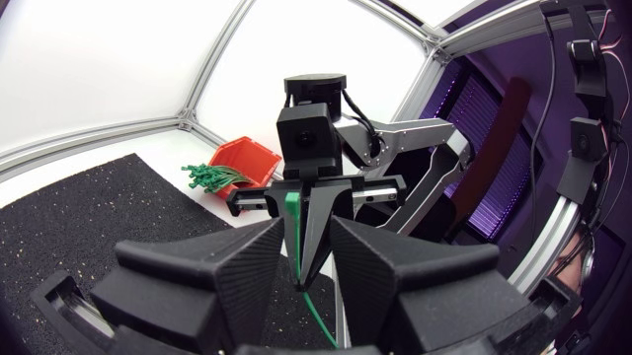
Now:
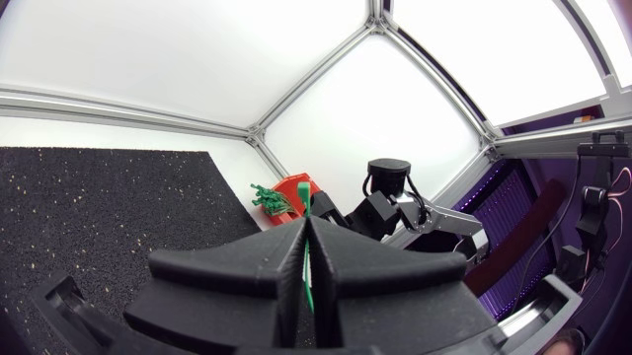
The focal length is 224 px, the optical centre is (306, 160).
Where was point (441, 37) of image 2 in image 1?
out of view
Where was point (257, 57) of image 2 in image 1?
[154, 37]
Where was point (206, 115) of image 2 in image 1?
[126, 118]
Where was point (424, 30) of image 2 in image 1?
out of view
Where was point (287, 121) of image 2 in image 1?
[213, 92]
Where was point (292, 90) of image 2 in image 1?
[208, 59]
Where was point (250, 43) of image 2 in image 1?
[141, 26]
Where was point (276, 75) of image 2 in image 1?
[182, 49]
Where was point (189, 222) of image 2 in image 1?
[125, 233]
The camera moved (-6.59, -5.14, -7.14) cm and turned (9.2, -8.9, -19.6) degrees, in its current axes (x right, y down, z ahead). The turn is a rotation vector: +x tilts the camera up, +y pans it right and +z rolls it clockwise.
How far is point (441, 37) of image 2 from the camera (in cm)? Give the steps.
Same point in image 1: out of view, so can't triangulate
Depth ≈ 57.3 cm
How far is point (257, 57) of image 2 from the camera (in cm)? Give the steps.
Same point in image 1: (154, 37)
Lens distortion: too large to triangulate
Depth ≈ 61.1 cm
